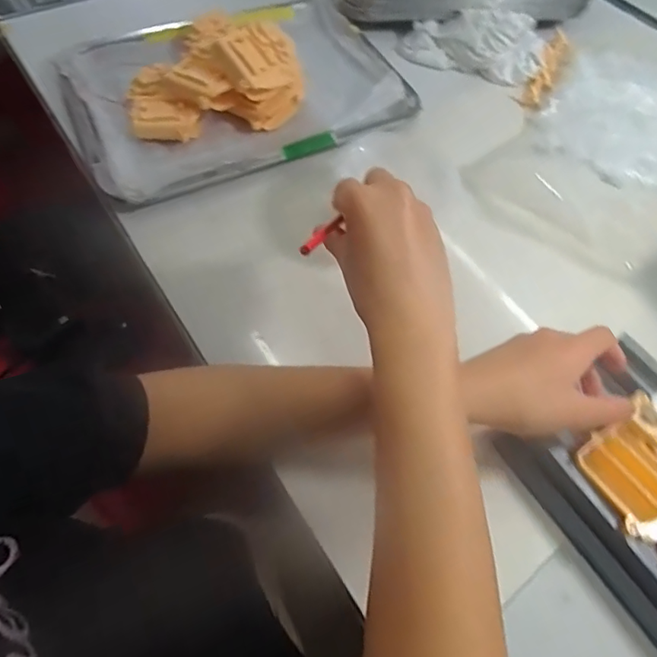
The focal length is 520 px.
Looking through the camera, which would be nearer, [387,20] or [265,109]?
[265,109]

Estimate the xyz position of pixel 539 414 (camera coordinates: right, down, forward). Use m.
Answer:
(0.133, 0.052, 0.333)

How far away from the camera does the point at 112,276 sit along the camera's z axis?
754 millimetres

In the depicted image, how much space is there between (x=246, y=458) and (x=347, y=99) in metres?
0.388

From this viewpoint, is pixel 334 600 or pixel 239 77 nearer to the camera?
pixel 334 600

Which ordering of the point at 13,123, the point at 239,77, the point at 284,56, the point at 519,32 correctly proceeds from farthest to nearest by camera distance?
the point at 13,123
the point at 519,32
the point at 284,56
the point at 239,77

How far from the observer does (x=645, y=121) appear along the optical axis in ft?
1.723

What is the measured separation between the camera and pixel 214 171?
49.0 centimetres

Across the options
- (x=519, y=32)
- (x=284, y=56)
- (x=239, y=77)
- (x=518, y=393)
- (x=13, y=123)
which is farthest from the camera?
(x=13, y=123)

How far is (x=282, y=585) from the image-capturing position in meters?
0.428

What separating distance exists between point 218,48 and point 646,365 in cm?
46.4

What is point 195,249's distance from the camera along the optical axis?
47.6cm

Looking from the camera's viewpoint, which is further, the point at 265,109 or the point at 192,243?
the point at 265,109

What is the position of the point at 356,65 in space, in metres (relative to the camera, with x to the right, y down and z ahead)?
(0.032, -0.307, 0.567)

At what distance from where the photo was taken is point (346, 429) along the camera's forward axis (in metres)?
0.350

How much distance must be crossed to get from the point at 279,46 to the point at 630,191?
40.9 centimetres

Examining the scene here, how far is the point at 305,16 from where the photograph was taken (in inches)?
25.05

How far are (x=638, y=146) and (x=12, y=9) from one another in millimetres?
786

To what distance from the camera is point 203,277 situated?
47.5cm

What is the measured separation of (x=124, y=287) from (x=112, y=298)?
2.3 cm

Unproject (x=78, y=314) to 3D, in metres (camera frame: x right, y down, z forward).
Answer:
(-0.345, -0.023, 0.732)

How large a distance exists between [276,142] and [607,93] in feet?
1.217

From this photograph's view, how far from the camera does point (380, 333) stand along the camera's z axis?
0.950 feet
